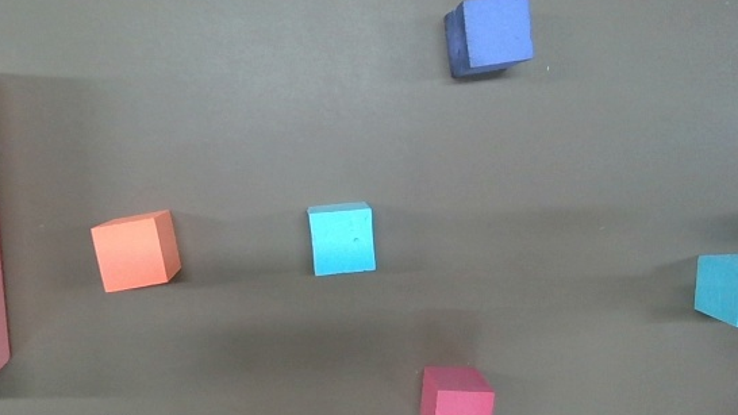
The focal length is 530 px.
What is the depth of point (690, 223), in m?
0.563
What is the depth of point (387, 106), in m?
0.529
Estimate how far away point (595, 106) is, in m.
0.537
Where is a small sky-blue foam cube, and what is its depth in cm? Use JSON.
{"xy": [341, 227], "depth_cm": 48.4}
